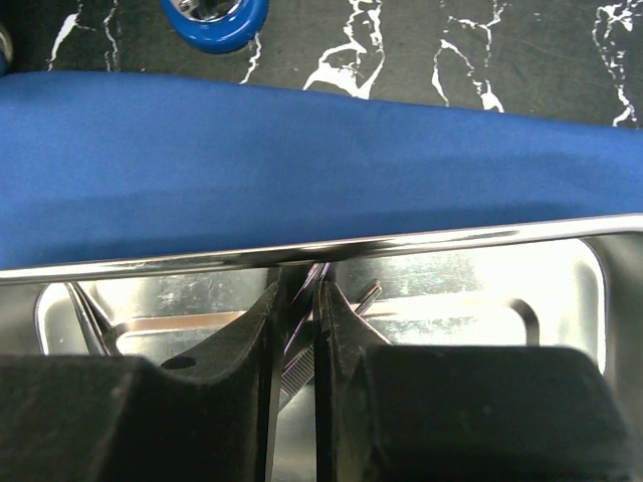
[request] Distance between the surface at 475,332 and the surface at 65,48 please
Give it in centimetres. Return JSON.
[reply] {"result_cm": 19.1}
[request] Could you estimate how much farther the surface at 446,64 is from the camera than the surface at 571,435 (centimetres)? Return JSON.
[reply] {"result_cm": 11.2}
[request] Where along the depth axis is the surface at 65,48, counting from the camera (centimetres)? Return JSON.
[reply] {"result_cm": 14.8}
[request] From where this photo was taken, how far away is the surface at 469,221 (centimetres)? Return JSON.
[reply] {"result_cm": 14.3}
